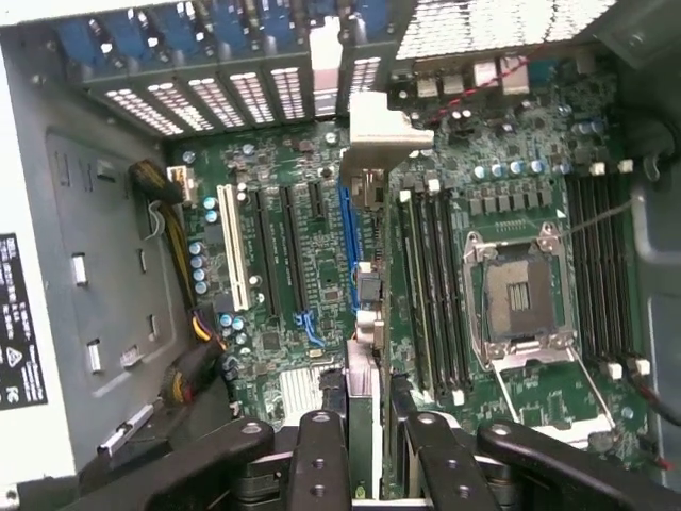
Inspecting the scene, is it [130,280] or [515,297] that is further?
[515,297]

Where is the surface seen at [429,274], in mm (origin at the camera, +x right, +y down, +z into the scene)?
(64, 10, 300)

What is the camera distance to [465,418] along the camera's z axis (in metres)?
0.307

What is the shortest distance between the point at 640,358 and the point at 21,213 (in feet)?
1.225

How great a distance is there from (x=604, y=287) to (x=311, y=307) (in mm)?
216

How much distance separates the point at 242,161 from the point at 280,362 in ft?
0.478

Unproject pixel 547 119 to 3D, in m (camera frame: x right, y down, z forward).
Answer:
(0.150, -0.102, 0.301)

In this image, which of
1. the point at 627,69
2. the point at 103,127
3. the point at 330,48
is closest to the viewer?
the point at 330,48

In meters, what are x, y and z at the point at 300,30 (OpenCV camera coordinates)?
(-0.017, -0.101, 0.182)

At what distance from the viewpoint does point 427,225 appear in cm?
29.8

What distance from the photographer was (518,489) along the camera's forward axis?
9.4 centimetres

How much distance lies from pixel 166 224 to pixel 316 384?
5.94 inches

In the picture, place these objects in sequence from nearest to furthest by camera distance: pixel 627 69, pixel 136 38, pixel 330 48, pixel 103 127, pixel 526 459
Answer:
pixel 526 459 → pixel 136 38 → pixel 330 48 → pixel 103 127 → pixel 627 69

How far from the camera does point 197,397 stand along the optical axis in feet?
0.778

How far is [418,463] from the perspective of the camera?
88 millimetres

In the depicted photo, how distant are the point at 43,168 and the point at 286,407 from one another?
21.0 centimetres

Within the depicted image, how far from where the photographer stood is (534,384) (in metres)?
0.309

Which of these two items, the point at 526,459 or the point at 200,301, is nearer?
the point at 526,459

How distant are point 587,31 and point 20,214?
12.23 inches

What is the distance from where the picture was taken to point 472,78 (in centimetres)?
27.4

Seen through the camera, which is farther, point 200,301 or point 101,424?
point 200,301

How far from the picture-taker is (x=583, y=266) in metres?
0.303

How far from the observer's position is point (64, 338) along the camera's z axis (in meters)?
0.162
